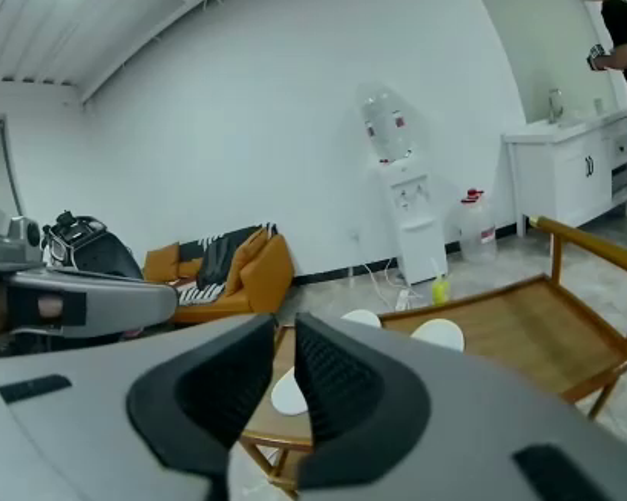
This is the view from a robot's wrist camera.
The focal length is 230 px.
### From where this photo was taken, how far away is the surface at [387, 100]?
roughly 4.0ft

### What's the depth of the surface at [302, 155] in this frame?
roughly 5.3ft

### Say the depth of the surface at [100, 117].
roughly 5.5ft

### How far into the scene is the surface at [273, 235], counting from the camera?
roughly 6.3ft

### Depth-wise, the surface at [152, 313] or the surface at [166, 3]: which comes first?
the surface at [152, 313]

